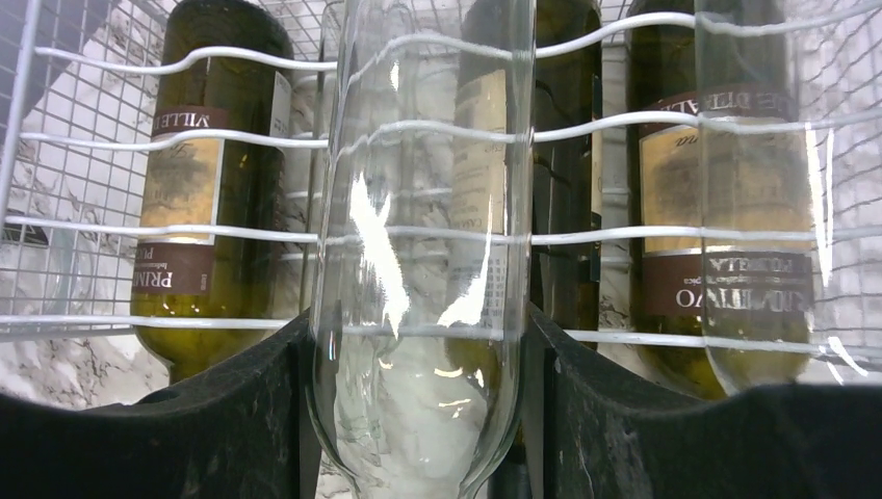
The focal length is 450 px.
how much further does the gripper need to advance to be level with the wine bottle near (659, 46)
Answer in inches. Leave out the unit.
5.3
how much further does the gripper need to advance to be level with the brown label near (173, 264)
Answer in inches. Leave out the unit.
2.4
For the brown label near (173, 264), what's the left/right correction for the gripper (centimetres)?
13.2 left
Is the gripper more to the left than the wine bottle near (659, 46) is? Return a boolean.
true
